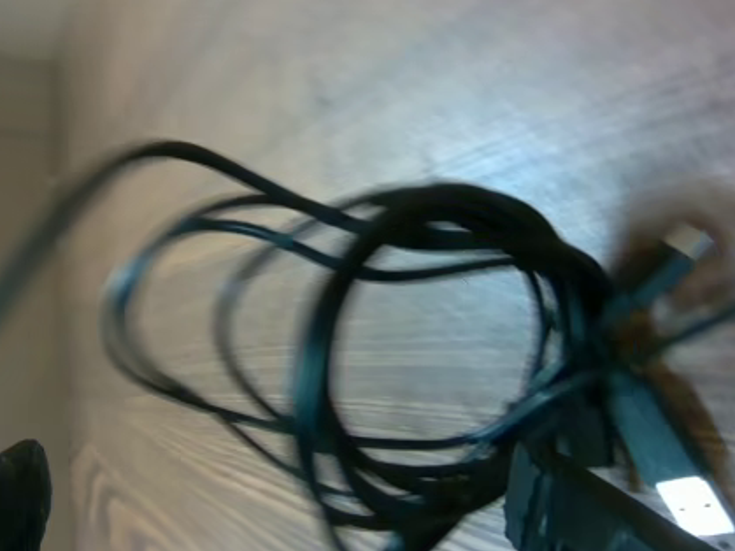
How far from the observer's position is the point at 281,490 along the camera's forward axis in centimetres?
30.8

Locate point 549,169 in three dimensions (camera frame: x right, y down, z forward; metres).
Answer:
(0.054, -0.032, 0.181)

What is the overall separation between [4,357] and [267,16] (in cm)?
64.7

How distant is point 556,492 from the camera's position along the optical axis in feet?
0.28

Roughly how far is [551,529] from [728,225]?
0.10 meters

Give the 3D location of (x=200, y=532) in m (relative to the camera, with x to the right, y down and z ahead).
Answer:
(-0.119, 0.184, 0.398)

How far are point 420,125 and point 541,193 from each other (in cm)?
5.9

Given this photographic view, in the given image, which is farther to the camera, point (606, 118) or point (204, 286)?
point (204, 286)

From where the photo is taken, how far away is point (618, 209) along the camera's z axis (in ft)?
0.55

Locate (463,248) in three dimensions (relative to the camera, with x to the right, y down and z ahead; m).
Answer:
(0.023, -0.007, 0.142)

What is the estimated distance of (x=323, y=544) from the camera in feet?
0.92

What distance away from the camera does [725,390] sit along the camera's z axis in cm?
14.9

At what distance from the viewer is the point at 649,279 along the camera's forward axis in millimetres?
158

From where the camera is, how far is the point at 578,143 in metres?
0.17

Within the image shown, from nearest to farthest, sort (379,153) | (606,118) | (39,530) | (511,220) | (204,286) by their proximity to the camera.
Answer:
1. (39,530)
2. (511,220)
3. (606,118)
4. (379,153)
5. (204,286)

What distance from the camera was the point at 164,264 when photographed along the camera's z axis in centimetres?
43.7

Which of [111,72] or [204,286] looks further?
[111,72]

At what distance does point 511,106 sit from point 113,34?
19.26 inches

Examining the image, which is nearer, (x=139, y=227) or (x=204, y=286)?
(x=204, y=286)

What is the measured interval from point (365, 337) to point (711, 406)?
0.426 ft

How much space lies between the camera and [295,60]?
28.3 centimetres

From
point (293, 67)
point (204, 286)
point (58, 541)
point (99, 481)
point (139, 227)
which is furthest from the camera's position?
point (58, 541)

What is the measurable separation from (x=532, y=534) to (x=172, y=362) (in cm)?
38.1
